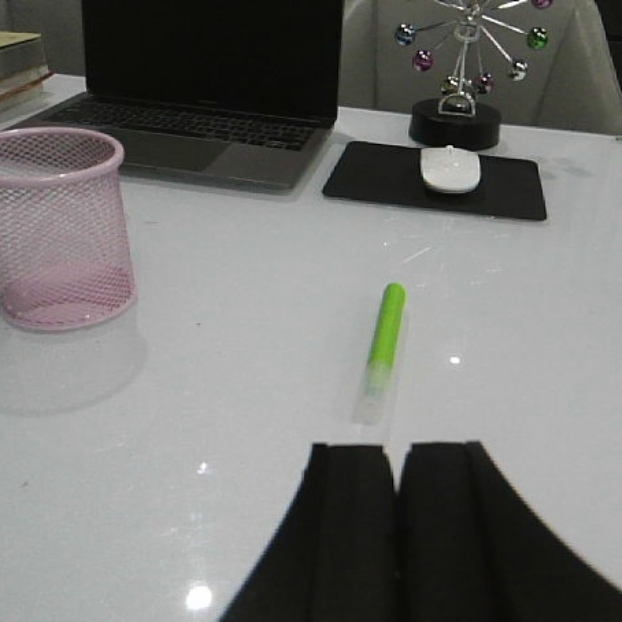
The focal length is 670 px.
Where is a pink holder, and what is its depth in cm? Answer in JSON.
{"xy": [44, 184], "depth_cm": 36.1}
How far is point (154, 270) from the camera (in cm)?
48.5
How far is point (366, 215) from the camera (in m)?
0.593
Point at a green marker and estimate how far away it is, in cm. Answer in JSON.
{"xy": [382, 352], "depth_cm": 40.2}
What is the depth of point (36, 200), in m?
0.365
